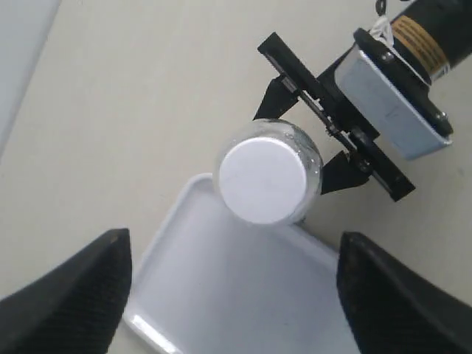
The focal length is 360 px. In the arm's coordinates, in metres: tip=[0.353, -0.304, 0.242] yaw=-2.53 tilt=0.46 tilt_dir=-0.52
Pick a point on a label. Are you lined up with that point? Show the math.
Label: pixel (408, 32)
Going straight down, the gripper lands at: (288, 205)
Error right in the picture: about 0.088 m
Error up in the picture: about 0.124 m
Picture right, in the arm's axes = (cos(yaw), sin(yaw)) = (cos(-2.53), sin(-2.53)) = (-0.819, -0.574)
Picture up, in the arm's axes = (-sin(yaw), cos(yaw)) = (0.574, -0.819)
Move = error right * picture right + error up * picture up = 0.088 * (-0.819, -0.574) + 0.124 * (0.574, -0.819) = (-0.001, -0.152) m
Target = tip + move = (0.353, -0.304) + (-0.001, -0.152) = (0.352, -0.456) m
Distance to move = sqrt((-0.001)^2 + (-0.152)^2) = 0.152 m
Lined up (within 0.02 m)? 0.152 >= 0.02, so no
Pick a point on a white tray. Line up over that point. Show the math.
White tray: pixel (223, 285)
Going straight down, the gripper lands at: (288, 205)
Error right in the picture: about -0.068 m
Error up in the picture: about -0.084 m
Picture right, in the arm's axes = (cos(yaw), sin(yaw)) = (cos(-2.53), sin(-2.53)) = (-0.819, -0.574)
Picture up, in the arm's axes = (-sin(yaw), cos(yaw)) = (0.574, -0.819)
Move = error right * picture right + error up * picture up = -0.068 * (-0.819, -0.574) + (-0.084) * (0.574, -0.819) = (0.007, 0.108) m
Target = tip + move = (0.353, -0.304) + (0.007, 0.108) = (0.360, -0.196) m
Distance to move = sqrt(0.007^2 + 0.108^2) = 0.108 m
Lined up already (within 0.02 m)? 0.108 >= 0.02, so no
